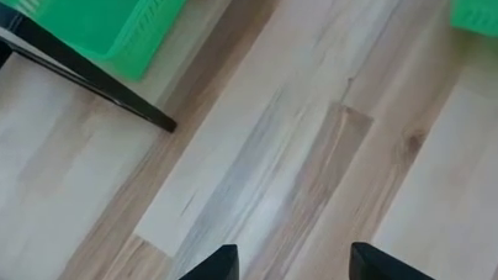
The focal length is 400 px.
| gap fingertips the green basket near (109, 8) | 13.5 inches |
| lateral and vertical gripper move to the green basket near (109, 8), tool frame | 5.7 inches left, then 3.6 inches up |
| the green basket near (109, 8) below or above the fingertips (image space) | above |
